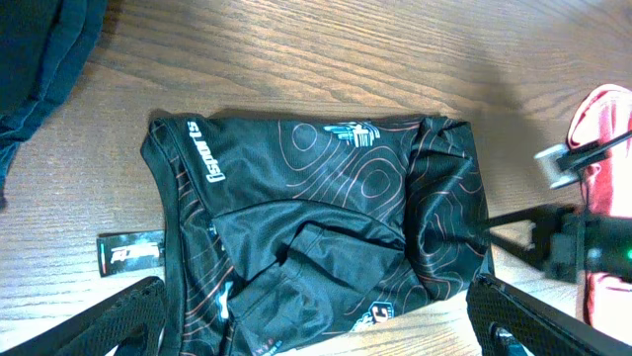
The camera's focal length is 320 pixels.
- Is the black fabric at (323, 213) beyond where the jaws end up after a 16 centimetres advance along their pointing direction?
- Yep.
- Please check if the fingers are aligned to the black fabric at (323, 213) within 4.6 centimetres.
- Nope.
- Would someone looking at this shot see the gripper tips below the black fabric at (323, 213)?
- Yep.
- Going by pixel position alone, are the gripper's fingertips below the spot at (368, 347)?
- Nope.
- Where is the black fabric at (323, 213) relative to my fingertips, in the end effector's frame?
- Right by 0.5 centimetres, down by 10.0 centimetres and forward by 20.2 centimetres.
